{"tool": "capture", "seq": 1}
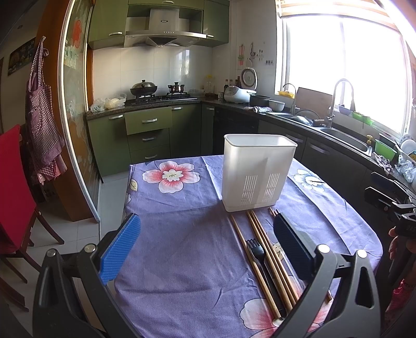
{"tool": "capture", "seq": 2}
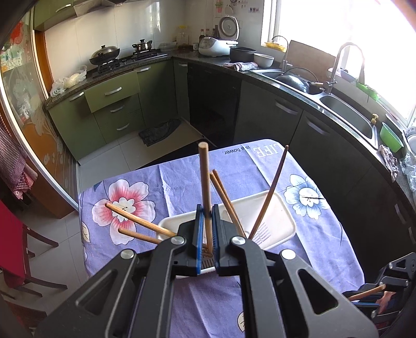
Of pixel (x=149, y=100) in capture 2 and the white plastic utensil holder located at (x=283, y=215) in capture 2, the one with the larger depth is pixel (x=149, y=100) in capture 2.
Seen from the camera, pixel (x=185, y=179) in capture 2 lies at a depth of 0.38m.
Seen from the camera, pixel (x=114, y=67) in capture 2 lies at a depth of 1.07m.
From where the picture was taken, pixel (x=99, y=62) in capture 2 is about 0.97m away.
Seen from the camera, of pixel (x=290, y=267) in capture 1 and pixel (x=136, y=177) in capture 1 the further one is pixel (x=136, y=177) in capture 1.
